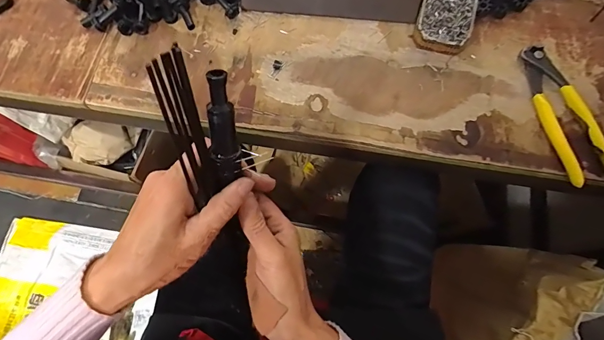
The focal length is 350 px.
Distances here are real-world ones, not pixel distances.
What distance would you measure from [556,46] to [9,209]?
1.482m

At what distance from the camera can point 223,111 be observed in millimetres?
227

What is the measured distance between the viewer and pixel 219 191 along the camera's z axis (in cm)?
26.0

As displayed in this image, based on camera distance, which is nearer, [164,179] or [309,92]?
[164,179]

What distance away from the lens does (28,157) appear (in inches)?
38.06

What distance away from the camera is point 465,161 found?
0.394 m

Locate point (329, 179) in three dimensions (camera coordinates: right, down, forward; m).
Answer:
(0.083, 0.032, 1.106)

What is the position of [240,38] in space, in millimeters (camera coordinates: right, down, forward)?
(-78, -165, 443)

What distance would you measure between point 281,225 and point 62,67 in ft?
1.147

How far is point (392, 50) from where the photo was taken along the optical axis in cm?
44.0

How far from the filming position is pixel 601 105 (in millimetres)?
414

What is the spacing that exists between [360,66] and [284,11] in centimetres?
12.3

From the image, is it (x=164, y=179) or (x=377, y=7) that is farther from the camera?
(x=377, y=7)

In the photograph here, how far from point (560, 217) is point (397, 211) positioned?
62.6 centimetres

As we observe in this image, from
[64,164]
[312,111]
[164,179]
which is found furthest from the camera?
[64,164]

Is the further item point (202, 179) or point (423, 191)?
point (423, 191)

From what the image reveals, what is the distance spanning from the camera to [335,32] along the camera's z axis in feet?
1.469

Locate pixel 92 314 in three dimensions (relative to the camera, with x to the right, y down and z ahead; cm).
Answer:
(-14.9, 10.3, 23.5)

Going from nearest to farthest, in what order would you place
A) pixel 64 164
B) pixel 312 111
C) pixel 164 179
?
pixel 164 179
pixel 312 111
pixel 64 164

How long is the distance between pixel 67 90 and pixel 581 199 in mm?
982

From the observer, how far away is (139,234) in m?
0.236

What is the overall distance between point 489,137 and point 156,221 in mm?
354

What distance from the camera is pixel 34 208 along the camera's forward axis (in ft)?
3.752
